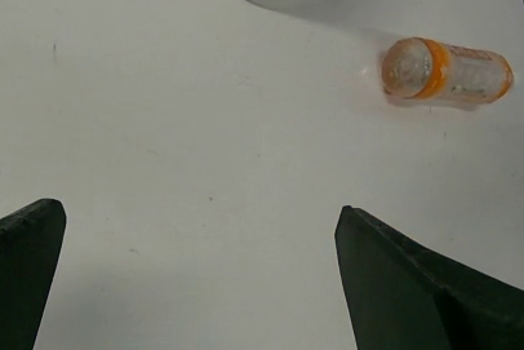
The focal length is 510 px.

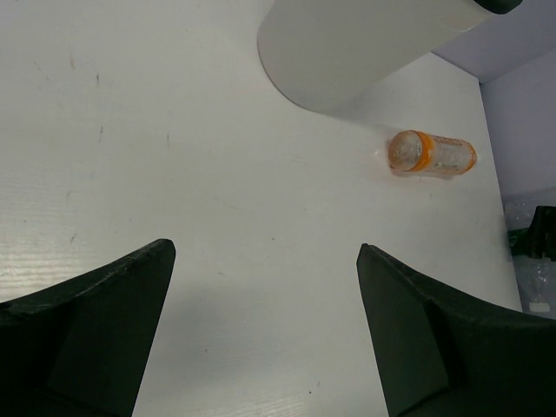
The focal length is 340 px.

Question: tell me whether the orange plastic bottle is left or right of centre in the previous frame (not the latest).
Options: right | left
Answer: right

